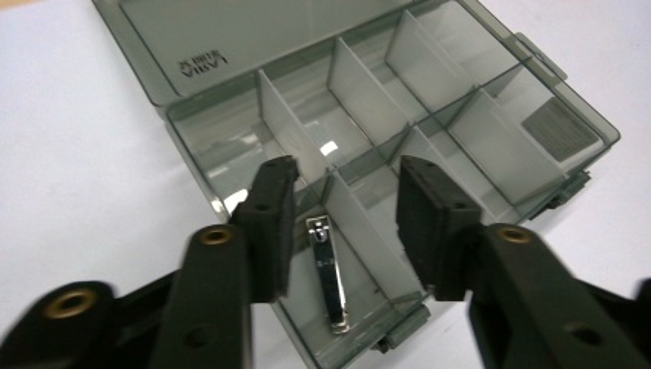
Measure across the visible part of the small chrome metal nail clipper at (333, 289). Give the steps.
Physical size ~ 5.8 cm
Edges: (316, 215), (344, 332)
Apparent size = sqrt((344 - 316)**2 + (332 - 215)**2) = 120 px
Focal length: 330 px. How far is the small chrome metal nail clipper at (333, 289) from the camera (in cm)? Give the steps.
Depth = focal length * physical size / apparent size = 330 * 5.8 / 120 = 15.9 cm
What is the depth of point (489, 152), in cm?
19.1
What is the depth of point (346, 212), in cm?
15.4
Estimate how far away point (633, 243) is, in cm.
19.8
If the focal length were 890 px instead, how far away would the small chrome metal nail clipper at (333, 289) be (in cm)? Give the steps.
Depth = focal length * physical size / apparent size = 890 * 5.8 / 120 = 43.0 cm
